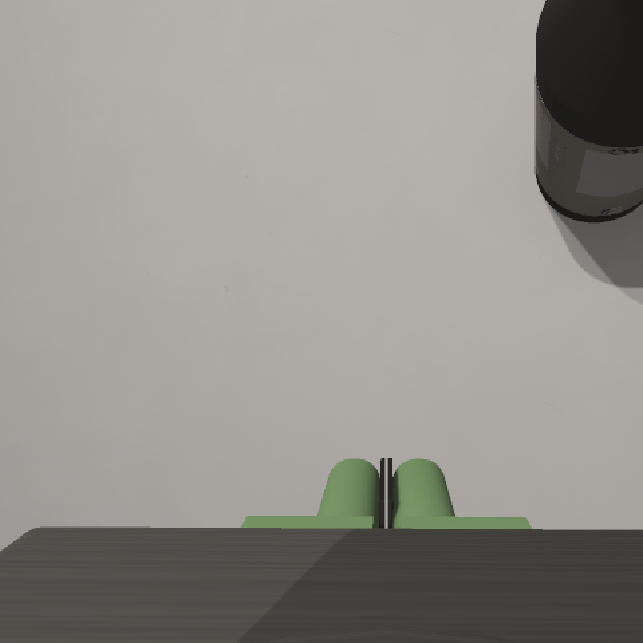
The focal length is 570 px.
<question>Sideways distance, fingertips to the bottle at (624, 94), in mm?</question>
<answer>72mm to the right</answer>
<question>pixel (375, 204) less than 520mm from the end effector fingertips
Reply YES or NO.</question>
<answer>YES</answer>
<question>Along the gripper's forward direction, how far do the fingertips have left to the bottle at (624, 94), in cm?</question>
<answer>3.5cm</answer>
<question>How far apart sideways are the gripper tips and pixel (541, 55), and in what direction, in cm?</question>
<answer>5.1cm to the right</answer>
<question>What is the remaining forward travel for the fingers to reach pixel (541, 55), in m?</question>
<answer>0.052m</answer>
